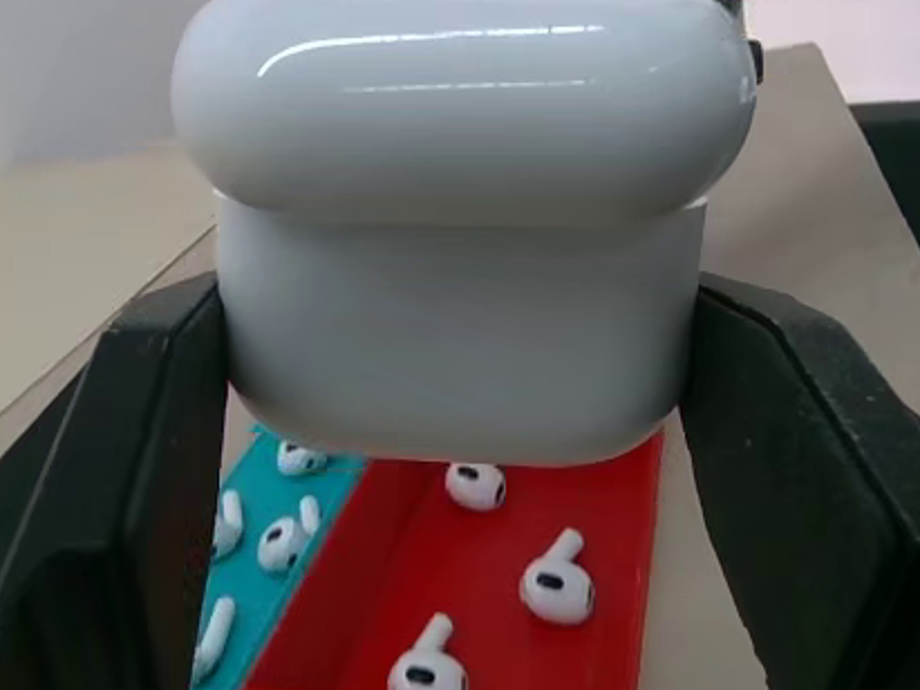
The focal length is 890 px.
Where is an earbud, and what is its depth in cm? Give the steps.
Location: (424, 679)
Endpoints: (395, 666), (460, 666)
Apparent span = 460 - 395 = 65 px
True span ≈ 1.5 cm
Distance from the camera = focal length × true span / apparent span = 890 × 1.5 / 65 = 20.5 cm
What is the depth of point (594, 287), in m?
0.086
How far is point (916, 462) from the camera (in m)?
0.063
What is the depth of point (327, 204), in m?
0.080
